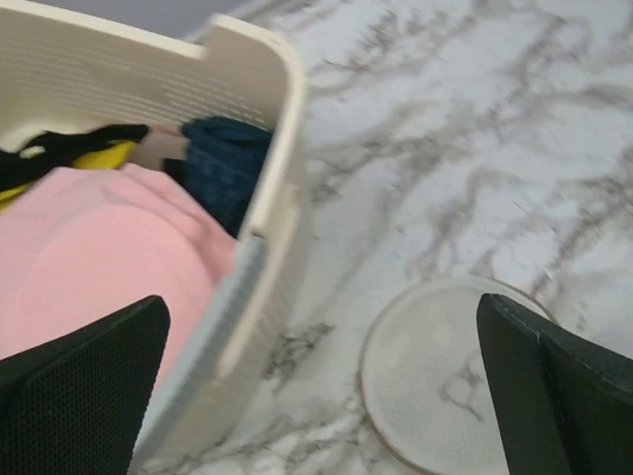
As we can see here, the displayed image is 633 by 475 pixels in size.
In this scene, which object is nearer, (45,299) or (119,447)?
(119,447)

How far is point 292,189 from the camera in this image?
0.308 metres

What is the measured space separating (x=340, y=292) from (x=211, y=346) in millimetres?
210

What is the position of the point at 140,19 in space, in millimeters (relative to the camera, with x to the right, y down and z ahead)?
(-177, -220, 531)

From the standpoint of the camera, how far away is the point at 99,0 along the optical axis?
49.3cm

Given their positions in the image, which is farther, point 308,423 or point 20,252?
point 308,423

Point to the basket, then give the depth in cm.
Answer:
[287, 128], 27.6 cm

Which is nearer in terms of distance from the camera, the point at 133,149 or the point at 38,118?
the point at 133,149

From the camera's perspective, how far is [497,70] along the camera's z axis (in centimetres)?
51.3

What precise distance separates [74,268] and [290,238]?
0.441ft

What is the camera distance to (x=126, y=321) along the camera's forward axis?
0.400ft

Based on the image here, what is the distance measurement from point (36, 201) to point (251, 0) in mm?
350

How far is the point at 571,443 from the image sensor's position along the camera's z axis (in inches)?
3.40

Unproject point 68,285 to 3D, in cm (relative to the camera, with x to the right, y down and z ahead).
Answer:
(-15.1, 2.9, 32.1)

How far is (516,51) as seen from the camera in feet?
1.708

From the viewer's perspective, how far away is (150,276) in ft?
1.083

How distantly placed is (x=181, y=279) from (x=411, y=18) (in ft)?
1.282

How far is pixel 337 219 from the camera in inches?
18.38
